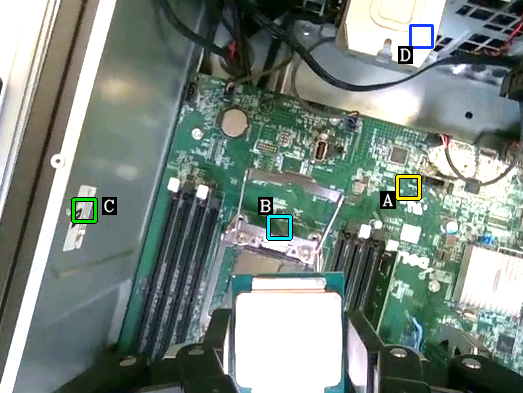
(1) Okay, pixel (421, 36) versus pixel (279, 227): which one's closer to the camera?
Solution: pixel (421, 36)
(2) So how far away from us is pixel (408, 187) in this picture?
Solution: 28.6 centimetres
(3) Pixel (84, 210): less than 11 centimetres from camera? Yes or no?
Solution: no
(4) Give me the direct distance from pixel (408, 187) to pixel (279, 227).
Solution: 9.9 centimetres
